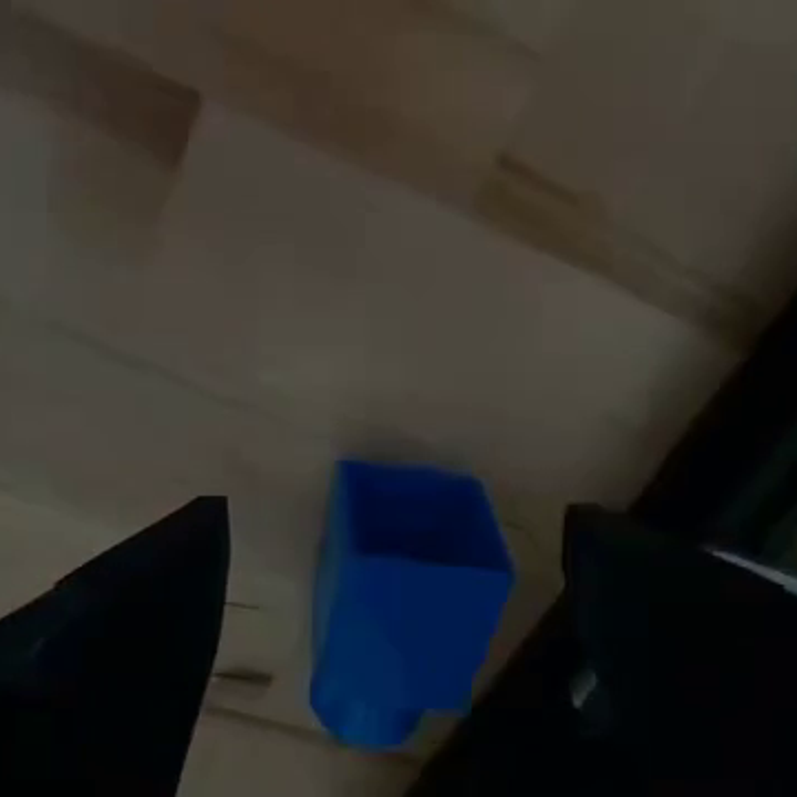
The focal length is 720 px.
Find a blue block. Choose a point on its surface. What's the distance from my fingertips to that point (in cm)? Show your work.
Where the fingertips would meet: pixel (408, 526), depth ≈ 10.9 cm
Blue block: pixel (401, 585), depth ≈ 13.5 cm
Ahead = object depth − fingertip depth = 13.5 − 10.9 = 2.6 cm
Right of the fingertips ≈ 0.1 cm
Down from the fingertips ≈ 1.6 cm
Total distance = √(ahead² + right² + down²) = √(2.6² + 0.1² + 1.6²) = 3.1 cm
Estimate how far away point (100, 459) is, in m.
0.155
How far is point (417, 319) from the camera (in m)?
0.143
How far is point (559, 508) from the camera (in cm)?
16.6
